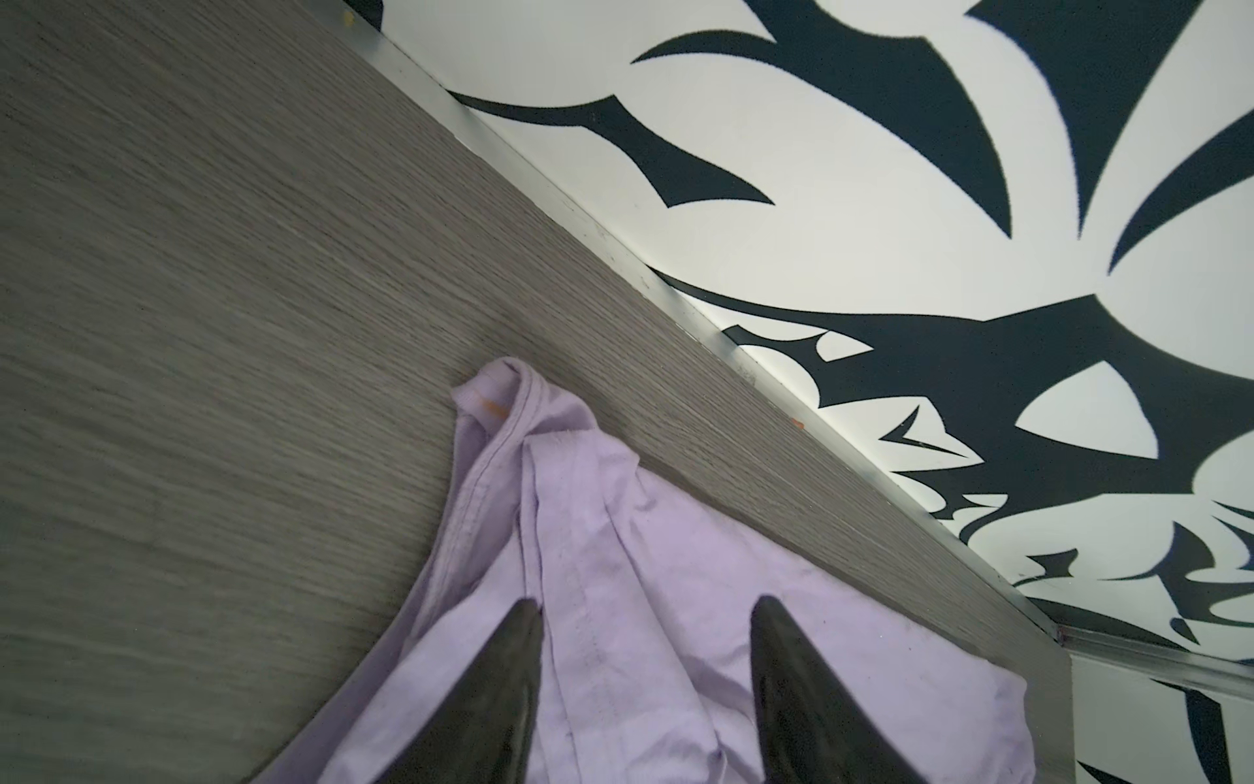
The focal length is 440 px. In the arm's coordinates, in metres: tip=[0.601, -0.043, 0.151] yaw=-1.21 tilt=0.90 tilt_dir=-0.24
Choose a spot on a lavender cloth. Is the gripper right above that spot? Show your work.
Lavender cloth: pixel (533, 447)
Spot straight below the gripper: (479, 564)
Gap right in the picture ≈ 0.015 m
Gap up in the picture ≈ 0.045 m
Picture right, in the arm's axes = (cos(yaw), sin(yaw)) = (cos(-1.21), sin(-1.21)) = (0.353, -0.936)
Picture up, in the arm's axes = (-sin(yaw), cos(yaw)) = (0.936, 0.353)
Move = gap right * picture right + gap up * picture up = 0.015 * (0.353, -0.936) + 0.045 * (0.936, 0.353) = (0.047, 0.002) m
Target = tip + move = (0.601, -0.043) + (0.047, 0.002) = (0.648, -0.041) m
Length of the move = sqrt(0.047^2 + 0.002^2) = 0.047 m
Lined up (within 0.02 m)? 0.047 >= 0.02, so no
